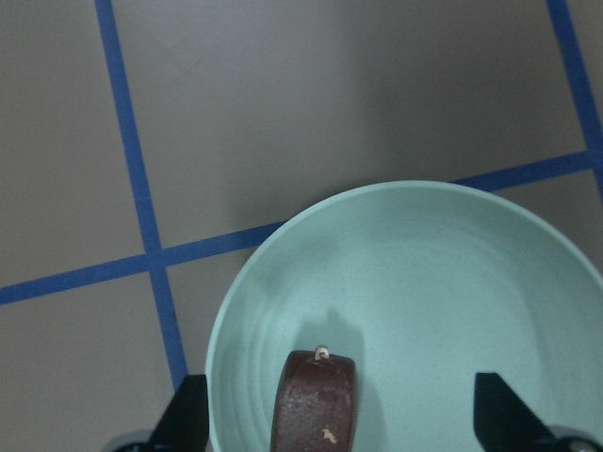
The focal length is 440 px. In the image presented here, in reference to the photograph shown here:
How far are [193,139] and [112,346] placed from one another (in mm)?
122

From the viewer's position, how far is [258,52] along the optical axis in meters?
0.238

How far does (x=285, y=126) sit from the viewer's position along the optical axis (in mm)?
235

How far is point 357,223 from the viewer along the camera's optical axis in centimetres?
21.9

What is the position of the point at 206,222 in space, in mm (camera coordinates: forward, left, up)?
(237, 54, 1)

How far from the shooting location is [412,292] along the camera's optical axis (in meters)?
0.223

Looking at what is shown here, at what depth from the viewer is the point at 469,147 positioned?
8.93 inches

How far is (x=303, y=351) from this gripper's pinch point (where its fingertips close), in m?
0.046

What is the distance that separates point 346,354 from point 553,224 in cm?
12.5

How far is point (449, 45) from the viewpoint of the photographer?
0.230 metres

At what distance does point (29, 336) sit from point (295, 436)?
163 mm

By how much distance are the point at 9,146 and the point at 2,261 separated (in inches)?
2.60

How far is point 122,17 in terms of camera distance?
24.6 cm

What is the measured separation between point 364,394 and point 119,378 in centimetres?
13.3

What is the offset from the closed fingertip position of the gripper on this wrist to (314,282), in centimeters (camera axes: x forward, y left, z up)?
(6.5, 0.7, 2.9)

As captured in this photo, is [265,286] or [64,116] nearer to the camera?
[265,286]

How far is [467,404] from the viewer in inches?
8.60

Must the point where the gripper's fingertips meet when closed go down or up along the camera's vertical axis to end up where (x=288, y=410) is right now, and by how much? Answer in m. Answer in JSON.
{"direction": "down", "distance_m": 0.022}

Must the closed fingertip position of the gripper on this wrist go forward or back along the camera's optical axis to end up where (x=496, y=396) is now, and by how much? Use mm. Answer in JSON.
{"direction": "back", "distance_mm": 32}

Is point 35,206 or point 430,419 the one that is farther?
point 35,206

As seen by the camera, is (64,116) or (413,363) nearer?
(413,363)

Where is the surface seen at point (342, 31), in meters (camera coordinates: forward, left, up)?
(0.235, -0.020, 0.105)

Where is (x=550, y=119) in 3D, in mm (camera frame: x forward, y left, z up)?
(224, -126, 55)

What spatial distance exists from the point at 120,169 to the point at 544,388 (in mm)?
250

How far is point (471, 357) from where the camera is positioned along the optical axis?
0.719 feet
